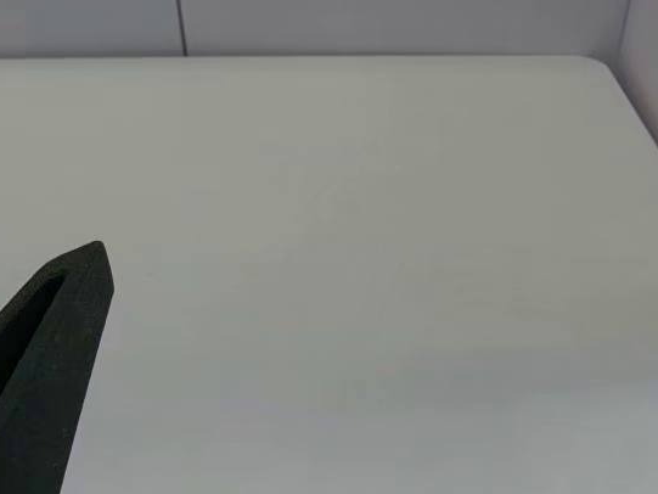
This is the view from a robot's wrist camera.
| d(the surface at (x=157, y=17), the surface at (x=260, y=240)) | 29.6 cm |
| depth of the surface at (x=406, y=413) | 35.1 cm |
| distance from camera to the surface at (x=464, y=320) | 40.2 cm |
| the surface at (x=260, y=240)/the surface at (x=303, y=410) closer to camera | The surface at (x=303, y=410) |
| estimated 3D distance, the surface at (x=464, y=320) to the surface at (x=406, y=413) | 7.2 cm |
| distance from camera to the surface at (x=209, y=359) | 38.3 cm |
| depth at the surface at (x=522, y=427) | 34.1 cm |
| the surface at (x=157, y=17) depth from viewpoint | 67.0 cm |
